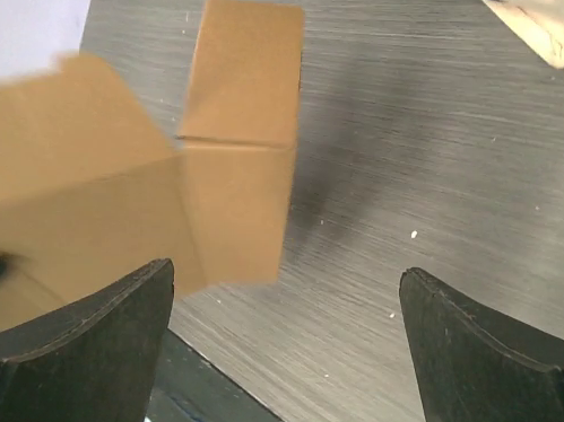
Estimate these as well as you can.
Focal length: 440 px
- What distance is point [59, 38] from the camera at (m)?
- Around 0.687 m.
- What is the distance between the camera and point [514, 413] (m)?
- That's 0.072 m.
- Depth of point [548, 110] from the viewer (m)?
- Close to 0.271 m.
